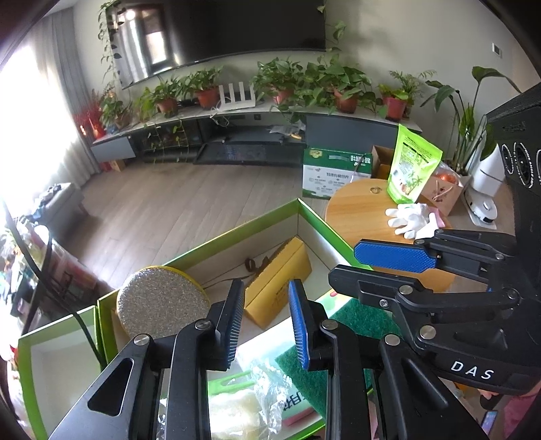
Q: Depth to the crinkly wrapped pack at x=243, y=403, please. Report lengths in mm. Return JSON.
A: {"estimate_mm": 115}
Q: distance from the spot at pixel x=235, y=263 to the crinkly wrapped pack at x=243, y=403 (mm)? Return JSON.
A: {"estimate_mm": 165}
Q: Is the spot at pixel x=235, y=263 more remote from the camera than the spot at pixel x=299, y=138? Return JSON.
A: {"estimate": false}
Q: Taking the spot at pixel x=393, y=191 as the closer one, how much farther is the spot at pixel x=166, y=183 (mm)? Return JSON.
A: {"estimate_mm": 860}
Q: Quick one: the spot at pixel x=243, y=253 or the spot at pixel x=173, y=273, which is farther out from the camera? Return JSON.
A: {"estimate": "spot at pixel x=243, y=253"}
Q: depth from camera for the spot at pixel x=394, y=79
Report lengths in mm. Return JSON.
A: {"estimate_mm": 833}
